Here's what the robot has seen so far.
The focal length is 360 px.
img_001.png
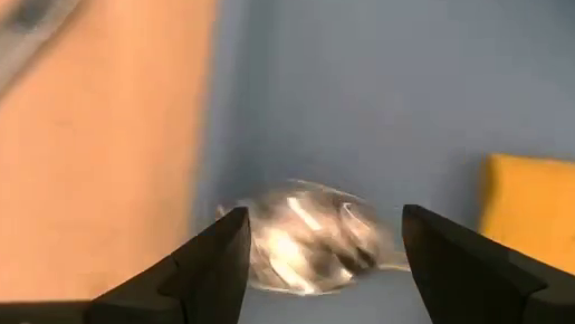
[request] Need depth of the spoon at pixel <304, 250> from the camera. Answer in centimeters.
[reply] 12.8 cm
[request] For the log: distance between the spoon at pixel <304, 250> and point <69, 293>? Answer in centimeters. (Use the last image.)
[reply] 9.2 cm
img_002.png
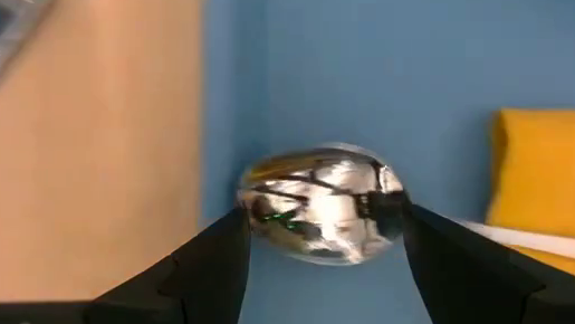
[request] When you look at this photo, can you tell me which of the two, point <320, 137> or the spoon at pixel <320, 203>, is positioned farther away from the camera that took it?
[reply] Point <320, 137>
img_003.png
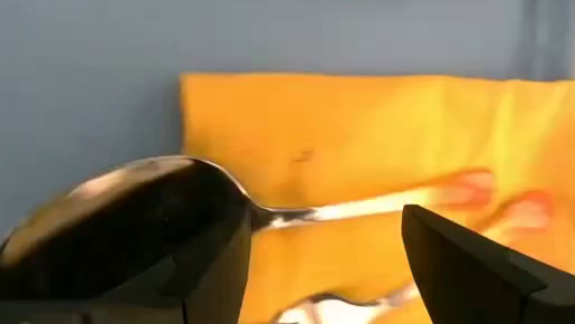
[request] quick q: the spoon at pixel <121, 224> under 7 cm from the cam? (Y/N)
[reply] N
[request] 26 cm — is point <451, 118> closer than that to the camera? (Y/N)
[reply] Y
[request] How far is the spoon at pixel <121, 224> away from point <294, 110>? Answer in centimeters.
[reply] 6.9 cm
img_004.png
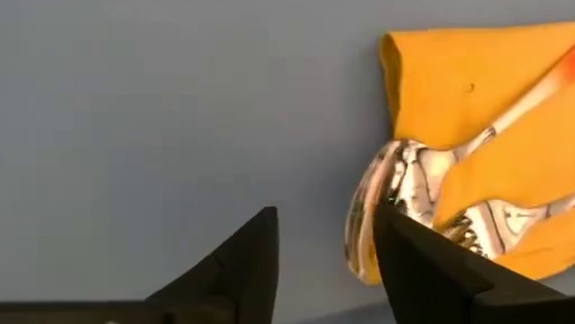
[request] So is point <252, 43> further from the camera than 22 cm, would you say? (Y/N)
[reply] N
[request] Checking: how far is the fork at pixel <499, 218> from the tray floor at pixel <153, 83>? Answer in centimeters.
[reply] 15.0 cm
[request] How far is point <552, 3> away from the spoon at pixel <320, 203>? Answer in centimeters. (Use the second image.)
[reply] 13.6 cm
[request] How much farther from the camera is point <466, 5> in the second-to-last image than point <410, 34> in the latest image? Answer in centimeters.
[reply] 3.6 cm
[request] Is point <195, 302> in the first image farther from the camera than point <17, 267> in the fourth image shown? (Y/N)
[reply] N
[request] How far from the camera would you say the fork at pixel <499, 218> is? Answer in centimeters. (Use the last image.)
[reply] 15.5 cm
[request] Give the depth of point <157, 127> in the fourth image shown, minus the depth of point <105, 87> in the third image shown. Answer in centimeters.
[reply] 2.0 cm
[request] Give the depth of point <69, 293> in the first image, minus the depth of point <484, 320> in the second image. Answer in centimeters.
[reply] 6.9 cm
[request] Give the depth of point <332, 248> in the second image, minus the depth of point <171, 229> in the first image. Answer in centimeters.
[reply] -2.6 cm
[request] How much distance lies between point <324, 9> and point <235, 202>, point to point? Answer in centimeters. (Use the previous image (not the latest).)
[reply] 8.4 cm
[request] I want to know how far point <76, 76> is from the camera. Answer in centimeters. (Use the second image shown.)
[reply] 13.2 cm
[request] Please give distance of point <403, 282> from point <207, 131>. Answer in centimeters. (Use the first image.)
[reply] 10.0 cm
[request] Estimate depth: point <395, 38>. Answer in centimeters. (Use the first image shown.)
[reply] 14.7 cm
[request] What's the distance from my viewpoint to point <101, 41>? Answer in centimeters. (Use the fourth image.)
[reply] 11.8 cm
